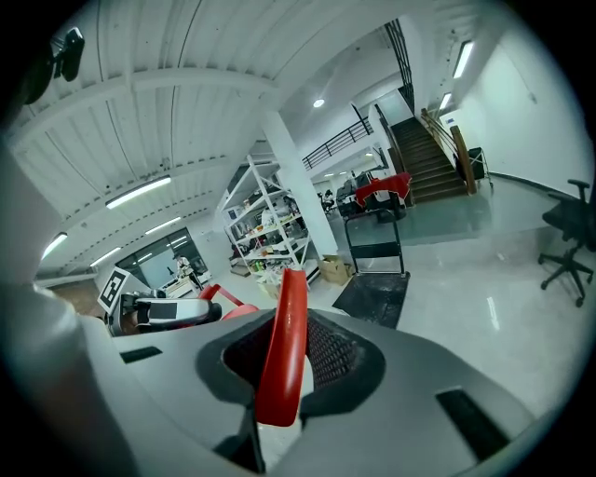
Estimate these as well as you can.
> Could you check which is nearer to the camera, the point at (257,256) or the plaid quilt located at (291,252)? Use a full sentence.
I can't see the plaid quilt here.
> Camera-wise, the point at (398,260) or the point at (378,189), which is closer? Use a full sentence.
Of the point at (398,260) and the point at (378,189), the one in front from the camera's view is the point at (398,260).
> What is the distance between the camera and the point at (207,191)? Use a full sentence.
The camera depth at the point at (207,191) is 3.81m.
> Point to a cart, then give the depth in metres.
(374,292), 1.12m
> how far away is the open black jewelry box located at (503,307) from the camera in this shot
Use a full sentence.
The camera can't see the open black jewelry box from here.
